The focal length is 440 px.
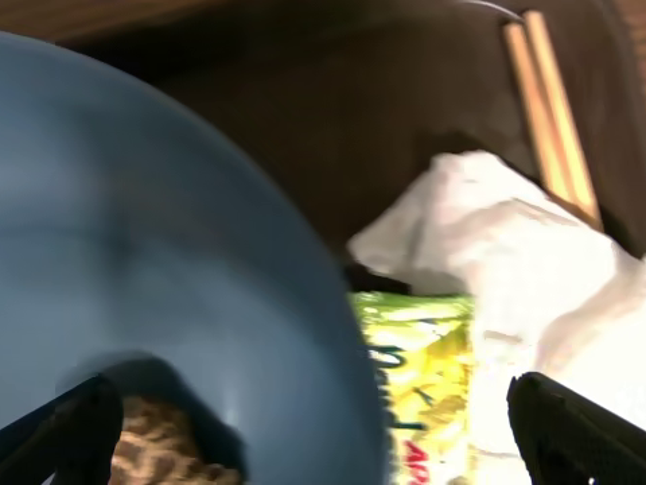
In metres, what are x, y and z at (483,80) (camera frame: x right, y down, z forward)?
(0.053, -0.054, 0.145)

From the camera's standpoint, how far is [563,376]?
0.130 metres

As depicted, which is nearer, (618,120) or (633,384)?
(633,384)

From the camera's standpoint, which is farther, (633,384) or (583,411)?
(633,384)

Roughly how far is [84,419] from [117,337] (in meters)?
0.063

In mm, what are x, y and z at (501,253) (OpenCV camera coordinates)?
(54, 3, 133)

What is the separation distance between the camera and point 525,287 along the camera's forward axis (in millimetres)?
132

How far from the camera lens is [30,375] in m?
0.139

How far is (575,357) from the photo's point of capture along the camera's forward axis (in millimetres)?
129

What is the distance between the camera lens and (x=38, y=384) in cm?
13.9

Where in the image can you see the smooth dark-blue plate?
(85,202)

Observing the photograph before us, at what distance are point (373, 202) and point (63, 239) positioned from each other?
9.9 cm

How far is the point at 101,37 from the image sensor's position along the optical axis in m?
0.136

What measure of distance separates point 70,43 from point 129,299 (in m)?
0.083

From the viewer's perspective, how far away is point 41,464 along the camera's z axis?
0.068 meters

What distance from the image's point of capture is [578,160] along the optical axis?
0.143 meters

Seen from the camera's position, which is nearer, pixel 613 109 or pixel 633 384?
pixel 633 384

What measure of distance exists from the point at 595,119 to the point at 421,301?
8.6 centimetres
